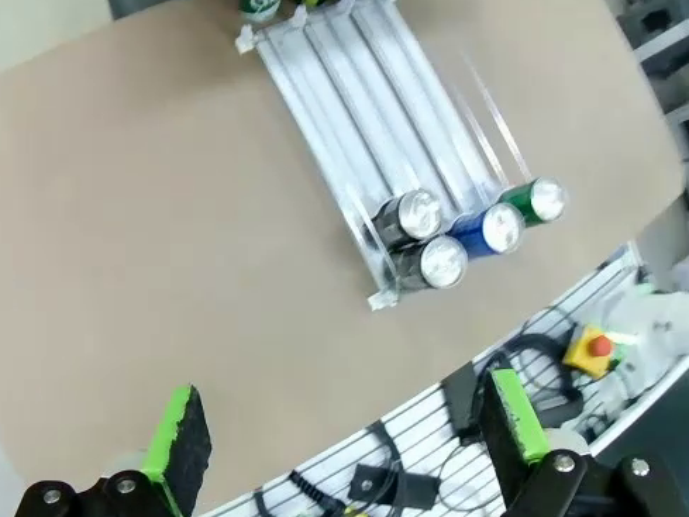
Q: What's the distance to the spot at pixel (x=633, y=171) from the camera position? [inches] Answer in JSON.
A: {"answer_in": 31.3}
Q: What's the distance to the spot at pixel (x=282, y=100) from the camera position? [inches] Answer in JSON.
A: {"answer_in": 24.0}
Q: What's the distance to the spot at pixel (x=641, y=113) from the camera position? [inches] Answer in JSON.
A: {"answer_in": 32.3}
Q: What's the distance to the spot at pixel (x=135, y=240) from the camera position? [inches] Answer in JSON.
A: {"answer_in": 21.5}
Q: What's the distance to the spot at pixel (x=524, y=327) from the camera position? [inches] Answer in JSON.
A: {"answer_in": 34.0}
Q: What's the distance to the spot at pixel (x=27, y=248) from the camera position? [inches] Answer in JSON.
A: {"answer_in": 19.9}
